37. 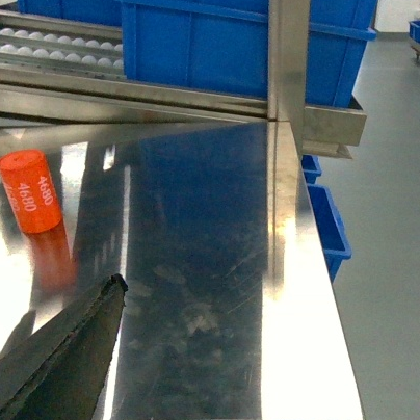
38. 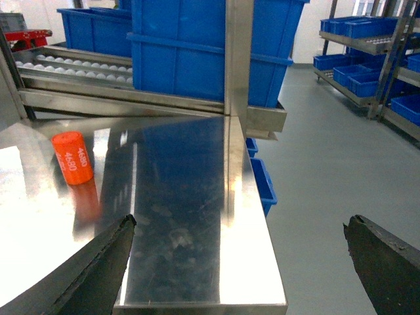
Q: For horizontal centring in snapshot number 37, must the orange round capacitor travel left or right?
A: right
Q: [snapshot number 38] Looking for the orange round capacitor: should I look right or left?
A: left
